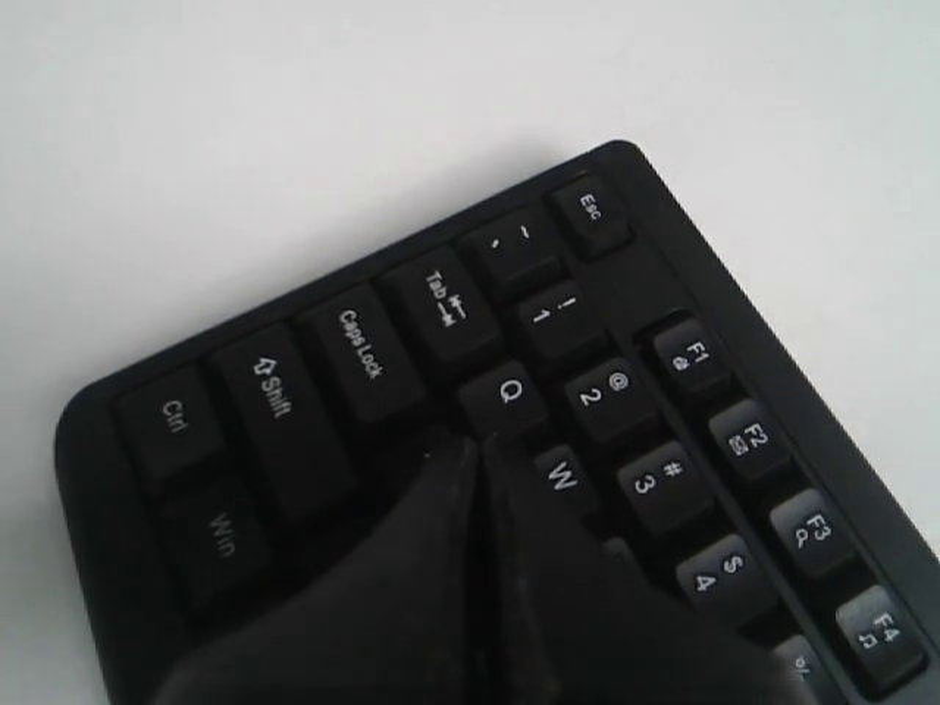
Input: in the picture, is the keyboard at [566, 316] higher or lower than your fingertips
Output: higher
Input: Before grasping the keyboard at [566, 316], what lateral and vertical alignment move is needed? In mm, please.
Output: right by 19, then up by 23
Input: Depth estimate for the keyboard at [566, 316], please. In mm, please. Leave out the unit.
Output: 147
